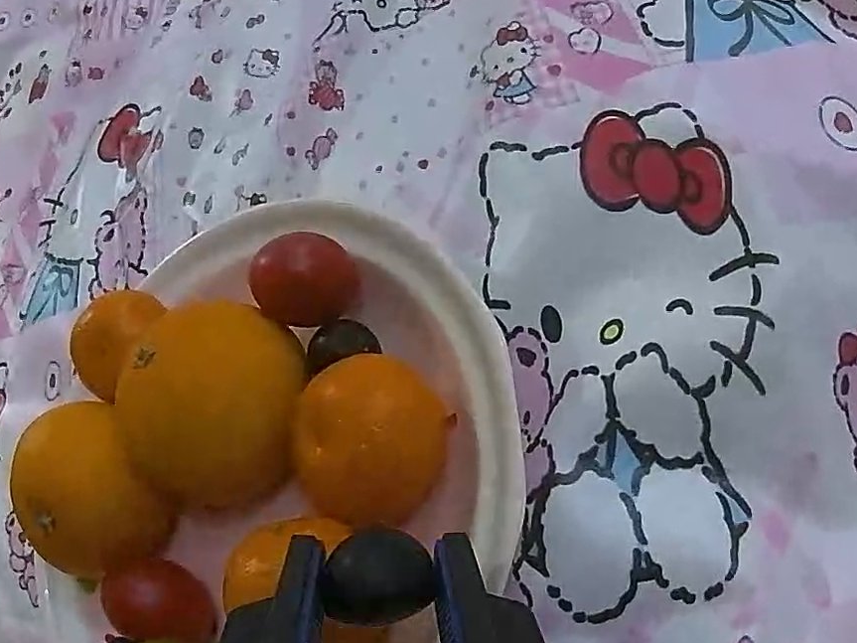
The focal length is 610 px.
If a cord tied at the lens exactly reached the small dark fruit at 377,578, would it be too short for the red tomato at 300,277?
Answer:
yes
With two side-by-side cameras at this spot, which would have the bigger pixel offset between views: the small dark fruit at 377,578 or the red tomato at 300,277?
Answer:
the small dark fruit
